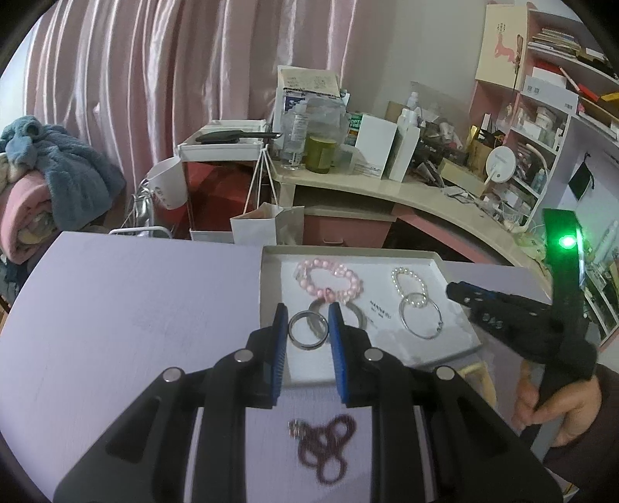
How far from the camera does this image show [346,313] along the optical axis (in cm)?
28.9

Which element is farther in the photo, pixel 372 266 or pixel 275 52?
pixel 275 52

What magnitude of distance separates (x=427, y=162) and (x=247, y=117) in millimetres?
724

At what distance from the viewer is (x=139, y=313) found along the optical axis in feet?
0.761

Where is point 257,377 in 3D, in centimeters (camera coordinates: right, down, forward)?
(-1.7, 4.0, 6.9)

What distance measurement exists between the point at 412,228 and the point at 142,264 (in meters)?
0.802

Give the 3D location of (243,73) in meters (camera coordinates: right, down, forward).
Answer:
(-0.230, -0.636, 0.641)

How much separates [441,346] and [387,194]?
0.479 metres

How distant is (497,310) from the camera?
0.123 m

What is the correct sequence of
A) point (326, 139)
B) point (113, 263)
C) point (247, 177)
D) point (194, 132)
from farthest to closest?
point (194, 132) → point (247, 177) → point (326, 139) → point (113, 263)

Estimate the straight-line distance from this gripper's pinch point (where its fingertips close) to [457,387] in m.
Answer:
0.089

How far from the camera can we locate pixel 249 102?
74.1 cm

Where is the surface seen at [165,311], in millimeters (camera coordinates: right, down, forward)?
(-174, 71, 245)

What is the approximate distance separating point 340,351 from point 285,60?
964mm

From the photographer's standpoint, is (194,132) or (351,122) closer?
(351,122)

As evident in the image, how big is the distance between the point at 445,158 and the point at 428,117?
195mm

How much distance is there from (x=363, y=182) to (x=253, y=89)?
0.543 meters

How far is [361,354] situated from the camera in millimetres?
80

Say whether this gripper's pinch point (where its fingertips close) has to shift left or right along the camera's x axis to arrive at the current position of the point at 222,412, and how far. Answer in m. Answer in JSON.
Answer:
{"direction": "left", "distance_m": 0.022}

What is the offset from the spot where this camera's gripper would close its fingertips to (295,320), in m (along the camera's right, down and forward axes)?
(-0.015, 0.042, 0.137)

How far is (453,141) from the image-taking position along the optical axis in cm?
84.2

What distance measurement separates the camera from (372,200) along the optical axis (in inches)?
29.84

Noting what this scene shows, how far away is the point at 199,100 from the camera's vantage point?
699 millimetres

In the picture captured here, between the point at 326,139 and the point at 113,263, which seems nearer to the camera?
the point at 113,263

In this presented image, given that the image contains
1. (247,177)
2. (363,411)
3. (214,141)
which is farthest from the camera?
(247,177)

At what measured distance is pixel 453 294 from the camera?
213 millimetres

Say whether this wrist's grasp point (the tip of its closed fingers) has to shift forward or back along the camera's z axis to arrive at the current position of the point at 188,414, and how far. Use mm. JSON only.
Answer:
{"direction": "back", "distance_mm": 75}
